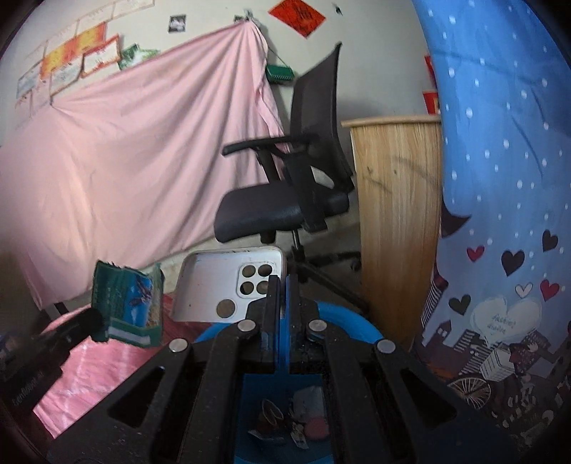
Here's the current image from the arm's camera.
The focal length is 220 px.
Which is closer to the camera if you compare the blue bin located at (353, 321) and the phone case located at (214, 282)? phone case
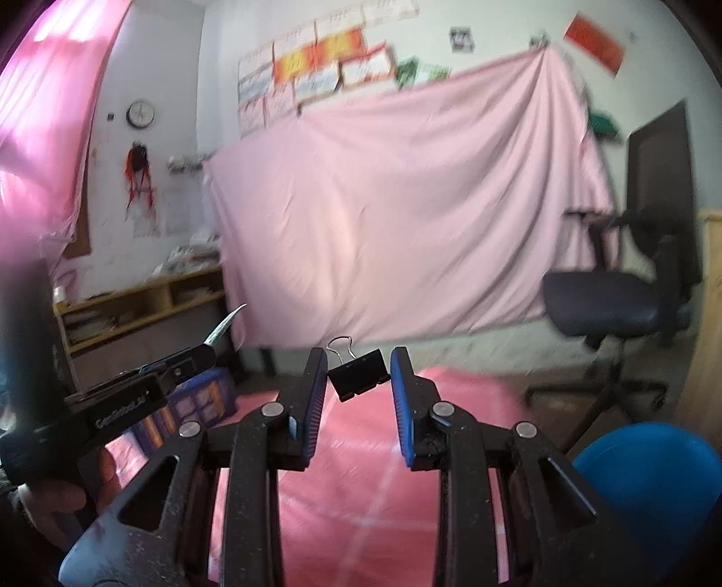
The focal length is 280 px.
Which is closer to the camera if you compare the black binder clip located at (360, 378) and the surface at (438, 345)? black binder clip located at (360, 378)
